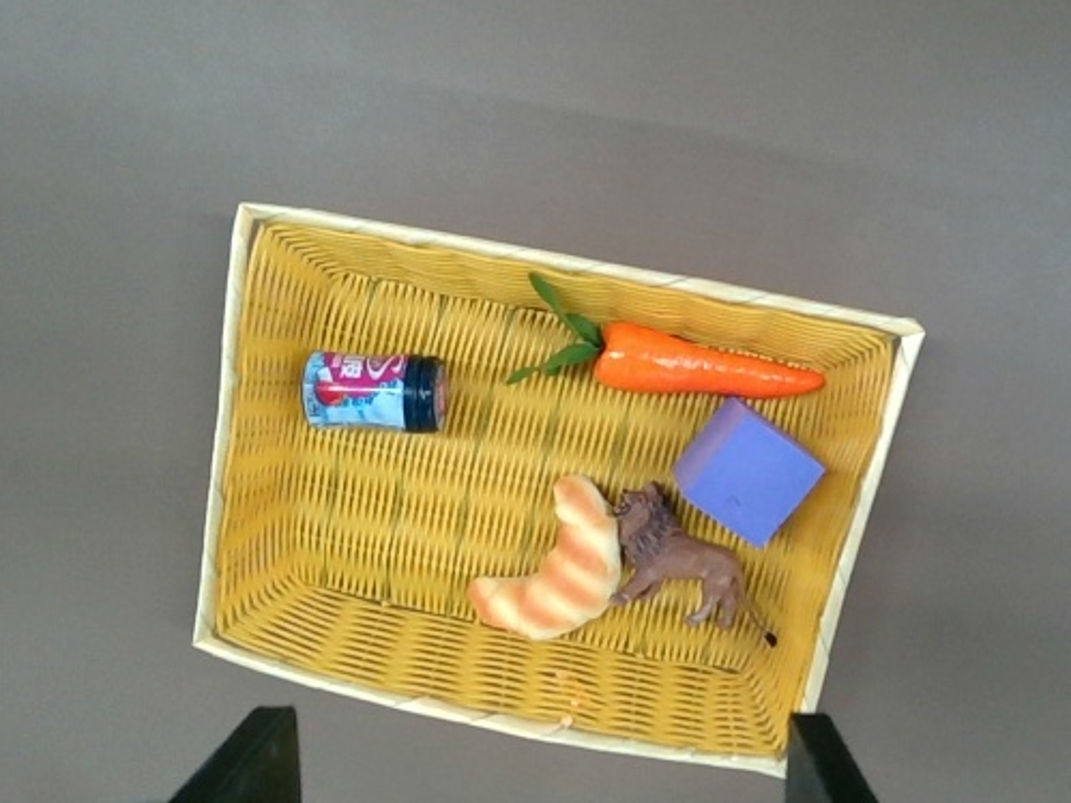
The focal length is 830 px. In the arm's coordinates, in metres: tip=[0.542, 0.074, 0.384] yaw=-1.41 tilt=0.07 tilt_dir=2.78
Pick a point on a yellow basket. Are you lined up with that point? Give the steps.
Yellow basket: pixel (239, 449)
Spot straight below the gripper: (605, 414)
Gap right in the image ~ -0.221 m
Gap up in the image ~ -0.012 m
Image right, in the arm's axes = (cos(yaw), sin(yaw)) = (cos(-1.41), sin(-1.41)) = (0.160, -0.987)
Image up, in the arm's axes = (-sin(yaw), cos(yaw)) = (0.987, 0.160)
Move = gap right * image right + gap up * image up = -0.221 * (0.160, -0.987) + (-0.012) * (0.987, 0.160) = (-0.047, 0.216) m
Target = tip + move = (0.542, 0.074) + (-0.047, 0.216) = (0.495, 0.290) m
Length of the move = sqrt((-0.047)**2 + 0.216**2) = 0.221 m
Lined up (within 0.02 m)? 0.221 >= 0.02, so no
